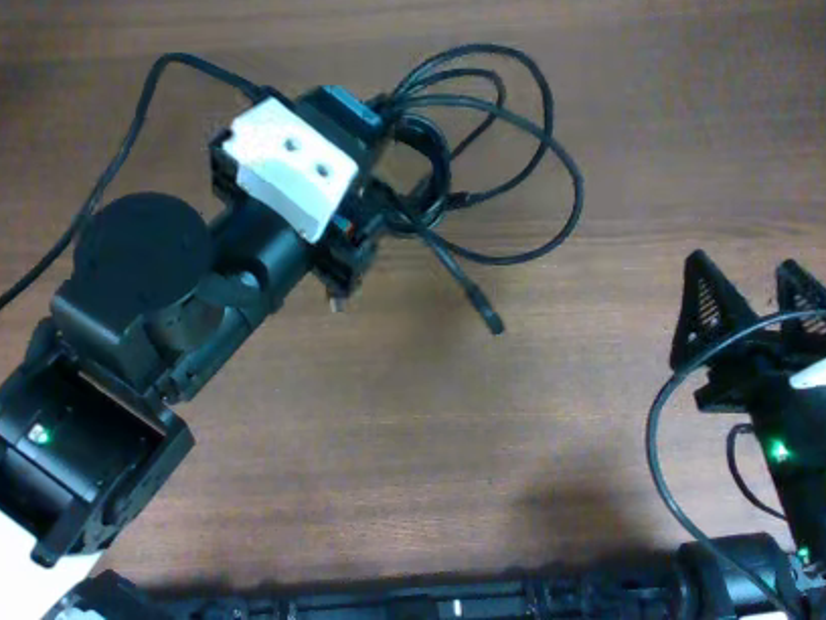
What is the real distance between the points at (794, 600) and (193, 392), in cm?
36.1
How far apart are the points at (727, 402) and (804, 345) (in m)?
0.058
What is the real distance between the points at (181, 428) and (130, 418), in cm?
2.5
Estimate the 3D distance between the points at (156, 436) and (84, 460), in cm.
3.5
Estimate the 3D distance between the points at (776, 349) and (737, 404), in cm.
5.7
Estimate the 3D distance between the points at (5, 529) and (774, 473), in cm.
43.9
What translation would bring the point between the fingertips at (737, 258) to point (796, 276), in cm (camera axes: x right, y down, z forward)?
4.0, 1.2, -0.1
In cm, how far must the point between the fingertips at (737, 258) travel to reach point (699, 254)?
4.3
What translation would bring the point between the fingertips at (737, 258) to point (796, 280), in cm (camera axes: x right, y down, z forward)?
4.0, 1.5, -0.1
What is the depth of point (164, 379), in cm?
44.0
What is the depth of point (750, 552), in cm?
70.4
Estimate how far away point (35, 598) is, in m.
0.408
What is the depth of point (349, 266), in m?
0.481
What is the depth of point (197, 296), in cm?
38.1
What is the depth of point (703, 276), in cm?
60.0
